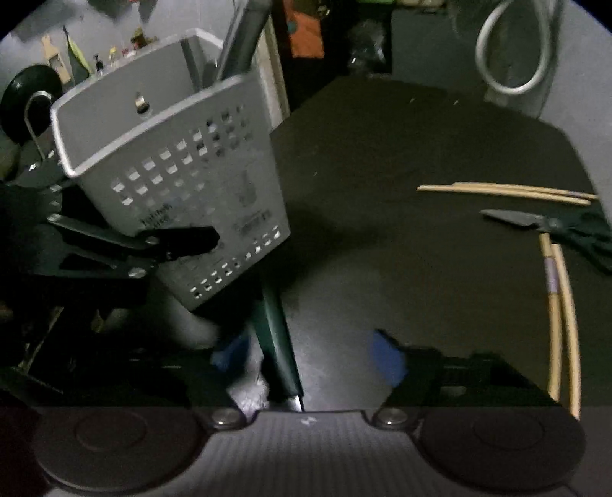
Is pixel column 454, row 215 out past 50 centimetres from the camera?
No.
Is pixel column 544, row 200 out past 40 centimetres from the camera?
No.
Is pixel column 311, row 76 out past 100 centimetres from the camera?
Yes.
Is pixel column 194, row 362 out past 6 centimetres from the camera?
Yes.
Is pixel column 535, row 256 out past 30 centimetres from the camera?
No.
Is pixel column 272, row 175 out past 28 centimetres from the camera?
No.
